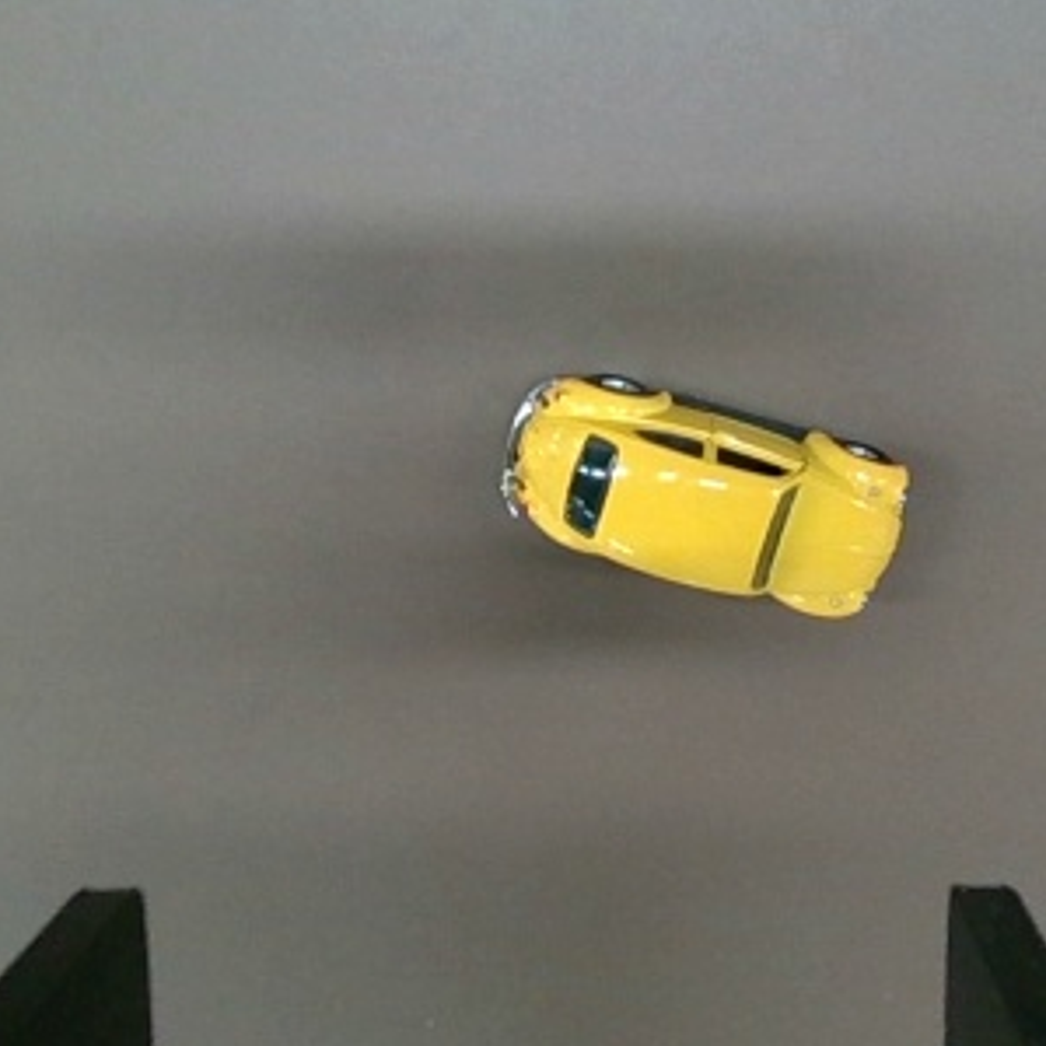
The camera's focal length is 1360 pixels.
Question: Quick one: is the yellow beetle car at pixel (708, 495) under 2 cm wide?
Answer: No.

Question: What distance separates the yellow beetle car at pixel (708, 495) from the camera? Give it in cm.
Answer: 34 cm.

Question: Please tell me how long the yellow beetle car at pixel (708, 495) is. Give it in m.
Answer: 0.11 m.

